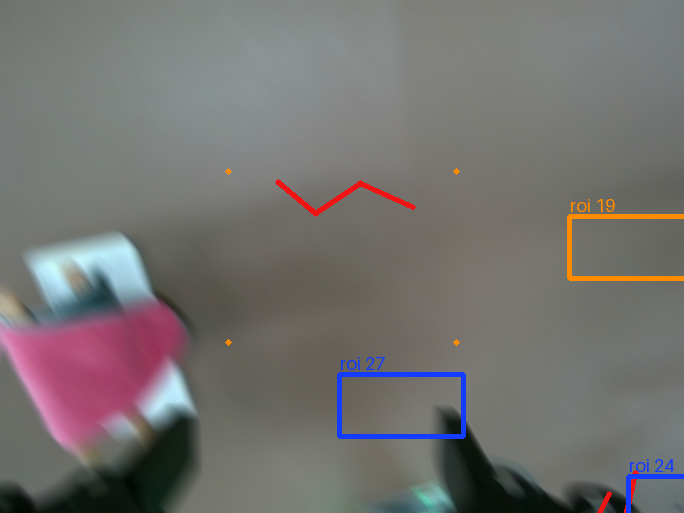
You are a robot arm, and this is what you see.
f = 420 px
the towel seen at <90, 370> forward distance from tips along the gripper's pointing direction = 8.8 inches
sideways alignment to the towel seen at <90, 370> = 9.2 inches left
